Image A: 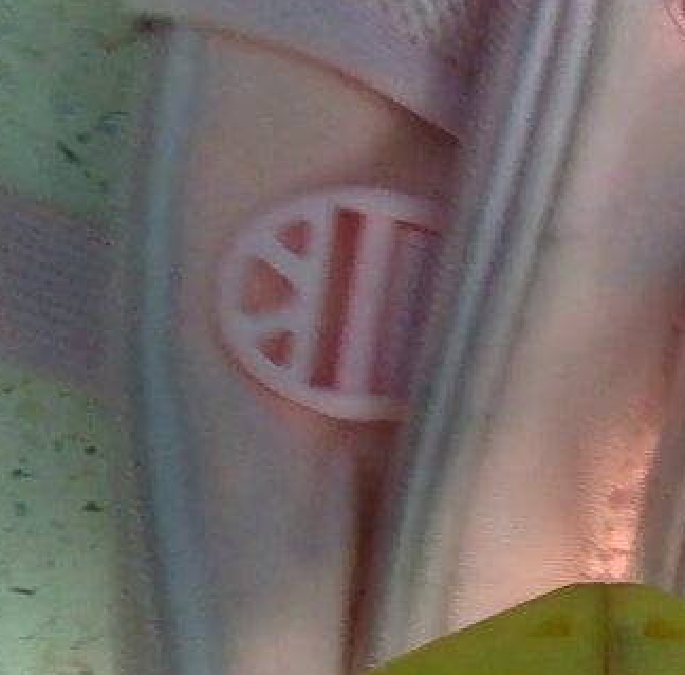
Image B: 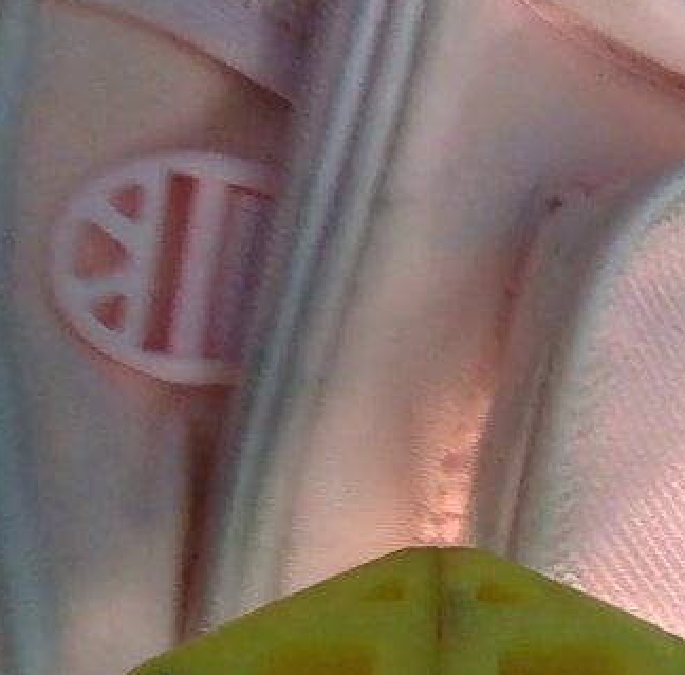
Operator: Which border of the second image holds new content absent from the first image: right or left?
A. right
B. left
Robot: A. right
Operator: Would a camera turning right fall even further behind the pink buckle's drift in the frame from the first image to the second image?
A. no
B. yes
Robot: B. yes
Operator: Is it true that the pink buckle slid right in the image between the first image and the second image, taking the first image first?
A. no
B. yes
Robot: A. no
